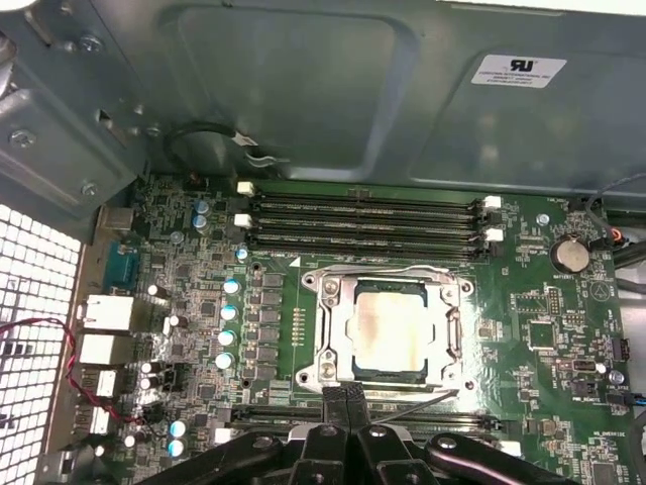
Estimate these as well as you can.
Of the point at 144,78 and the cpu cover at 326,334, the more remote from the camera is the cpu cover at 326,334.
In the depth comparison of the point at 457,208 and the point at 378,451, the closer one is the point at 378,451.
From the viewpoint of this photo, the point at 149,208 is 24.6 cm away.
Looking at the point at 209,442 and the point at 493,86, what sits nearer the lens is the point at 493,86.
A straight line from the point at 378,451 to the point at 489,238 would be 16.4 cm long.
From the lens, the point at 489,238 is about 23.2 cm away.
